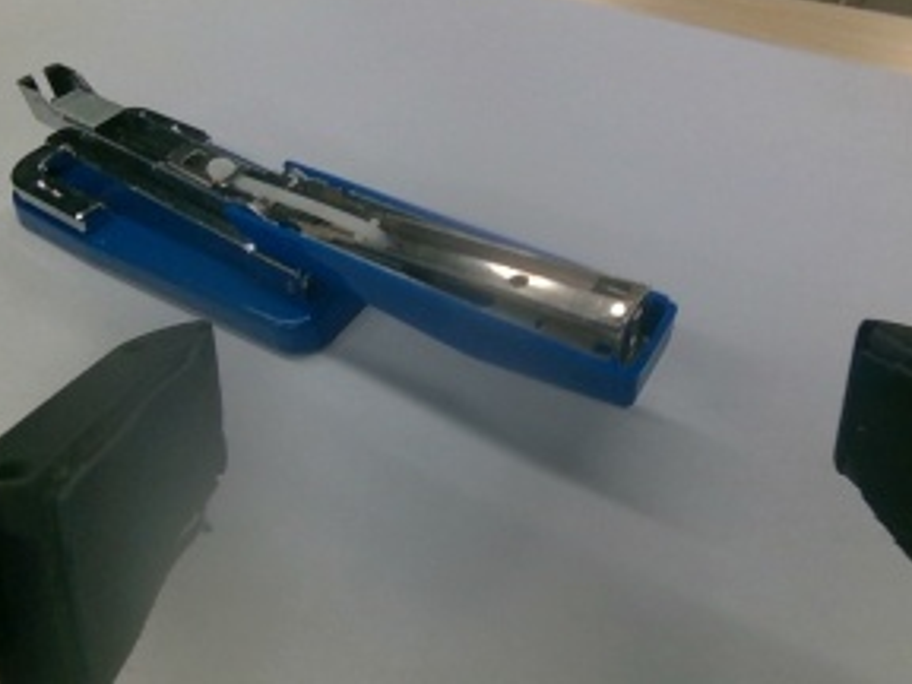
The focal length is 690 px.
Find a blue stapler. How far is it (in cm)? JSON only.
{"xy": [270, 248], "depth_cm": 18.0}
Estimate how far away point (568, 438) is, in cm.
16.3
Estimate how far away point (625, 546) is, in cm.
14.5
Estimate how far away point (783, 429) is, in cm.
16.2
